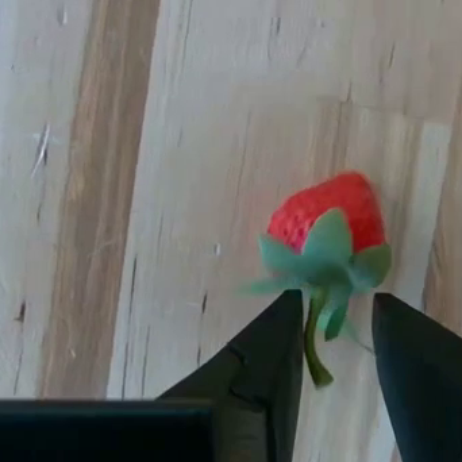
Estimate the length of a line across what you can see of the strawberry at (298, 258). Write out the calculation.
Real size ≈ 2.8 cm
Edges: (260, 239), (361, 291)
Apparent size = sqrt((361 - 260)^2 + (291 - 239)^2) = 114 px
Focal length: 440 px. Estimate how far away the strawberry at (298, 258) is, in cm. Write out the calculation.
Depth = focal length * real size / apparent size = 440 * 2.8 / 114 = 10.8 cm
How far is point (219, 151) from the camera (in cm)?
12.1
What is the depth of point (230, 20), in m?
0.118
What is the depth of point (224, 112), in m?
0.120
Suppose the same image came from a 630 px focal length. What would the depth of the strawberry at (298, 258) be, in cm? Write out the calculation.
Depth = focal length * real size / apparent size = 630 * 2.8 / 114 = 15.5 cm
